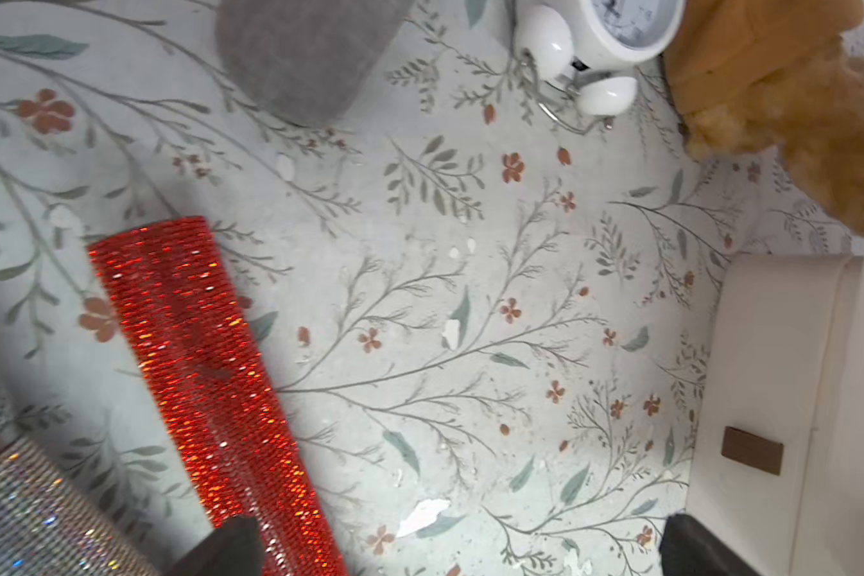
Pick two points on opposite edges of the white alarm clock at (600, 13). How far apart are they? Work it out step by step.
Actual span ≈ 8.6 cm
Endpoints: (516, 10), (681, 16)
Apparent span = sqrt((681 - 516)^2 + (16 - 10)^2) = 165 px
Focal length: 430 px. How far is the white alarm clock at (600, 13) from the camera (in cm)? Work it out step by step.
Depth = focal length * actual span / apparent span = 430 * 8.6 / 165 = 22.4 cm
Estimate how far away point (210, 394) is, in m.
0.17
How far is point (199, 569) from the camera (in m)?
0.07
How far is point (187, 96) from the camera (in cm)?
18.2
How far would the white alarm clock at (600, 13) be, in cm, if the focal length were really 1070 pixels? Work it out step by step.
Depth = focal length * actual span / apparent span = 1070 * 8.6 / 165 = 55.8 cm
